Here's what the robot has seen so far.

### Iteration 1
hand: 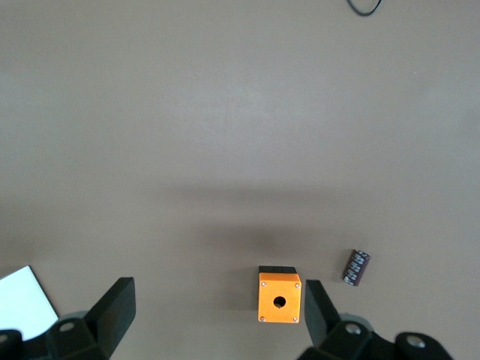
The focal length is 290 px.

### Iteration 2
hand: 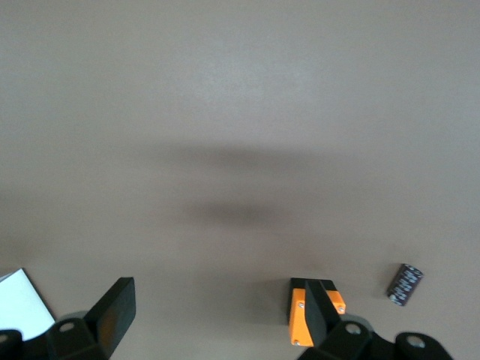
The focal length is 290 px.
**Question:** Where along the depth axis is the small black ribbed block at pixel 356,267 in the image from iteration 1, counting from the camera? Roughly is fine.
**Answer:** 0.53 m.

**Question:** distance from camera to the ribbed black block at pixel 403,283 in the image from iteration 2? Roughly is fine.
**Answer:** 0.46 m.

